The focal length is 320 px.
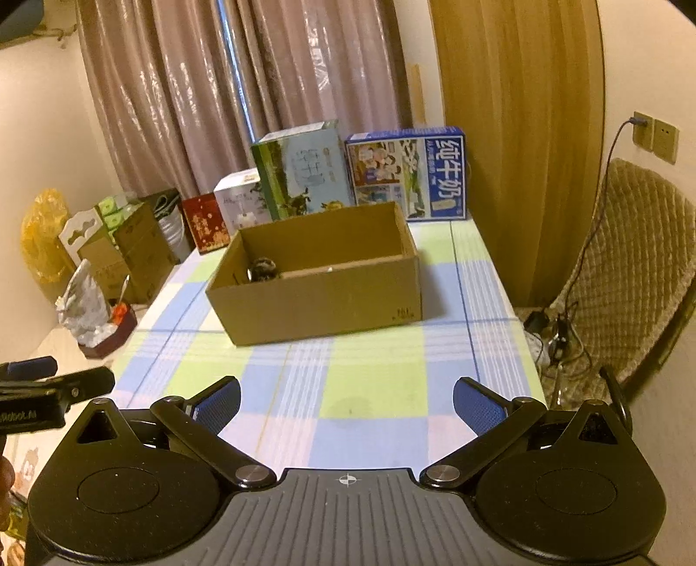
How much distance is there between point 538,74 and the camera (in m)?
0.577

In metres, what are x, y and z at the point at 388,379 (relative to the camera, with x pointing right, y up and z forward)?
(0.060, -0.113, 0.462)

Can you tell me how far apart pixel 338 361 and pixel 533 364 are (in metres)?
0.304

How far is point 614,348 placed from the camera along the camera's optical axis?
0.641 meters

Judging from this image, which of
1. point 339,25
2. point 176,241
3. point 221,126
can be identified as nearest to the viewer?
point 339,25

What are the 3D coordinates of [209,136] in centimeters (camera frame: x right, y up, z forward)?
(-76.3, 90.9, 152.0)

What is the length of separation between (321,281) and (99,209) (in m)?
1.596

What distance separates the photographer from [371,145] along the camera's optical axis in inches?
27.38

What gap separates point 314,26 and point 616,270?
1551 mm

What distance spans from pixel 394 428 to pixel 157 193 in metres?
1.975

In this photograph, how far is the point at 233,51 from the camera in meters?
1.184

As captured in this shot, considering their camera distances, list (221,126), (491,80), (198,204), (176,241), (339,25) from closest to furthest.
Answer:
(491,80) < (198,204) < (339,25) < (221,126) < (176,241)

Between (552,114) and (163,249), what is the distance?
5.837 feet

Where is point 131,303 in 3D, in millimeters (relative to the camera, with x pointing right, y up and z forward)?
(-1003, -8, 1275)

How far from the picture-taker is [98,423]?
6.5 cm

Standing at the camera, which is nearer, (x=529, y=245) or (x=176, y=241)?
(x=529, y=245)

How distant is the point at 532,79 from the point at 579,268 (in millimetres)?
565

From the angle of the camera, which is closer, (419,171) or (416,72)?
(419,171)

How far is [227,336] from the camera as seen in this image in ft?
1.953

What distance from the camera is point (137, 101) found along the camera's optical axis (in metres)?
1.360

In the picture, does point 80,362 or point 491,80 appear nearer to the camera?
point 491,80

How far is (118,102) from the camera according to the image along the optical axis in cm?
136.1

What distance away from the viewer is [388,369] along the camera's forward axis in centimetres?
47.7
